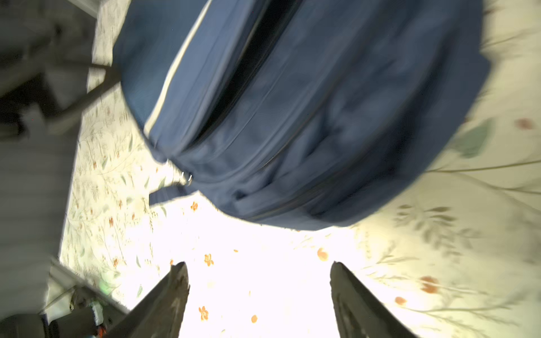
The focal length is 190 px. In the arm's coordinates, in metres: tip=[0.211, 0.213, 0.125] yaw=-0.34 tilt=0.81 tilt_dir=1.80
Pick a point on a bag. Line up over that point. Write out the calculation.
Bag: pixel (303, 103)
Where the gripper would land: (314, 236)
Offset right in the picture: about 0.022 m (as if seen from straight overhead; perspective puts the point's pixel left of the landing spot)
Offset up in the picture: about 0.088 m
Picture right, in the arm's axes = (cos(yaw), sin(yaw)) = (cos(-0.34), sin(-0.34)) = (0.943, -0.333)
Picture up, in the arm's axes = (-sin(yaw), cos(yaw)) = (0.333, 0.943)
Move = offset right * picture right + offset up * picture up = 0.022 * (0.943, -0.333) + 0.088 * (0.333, 0.943) = (0.050, 0.076) m
Goal = tip + move = (0.211, 0.213) + (0.050, 0.076) = (0.261, 0.289) m
Distance to move = sqrt(0.050^2 + 0.076^2) = 0.091 m
Already lined up (within 0.02 m)? 0.091 >= 0.02, so no
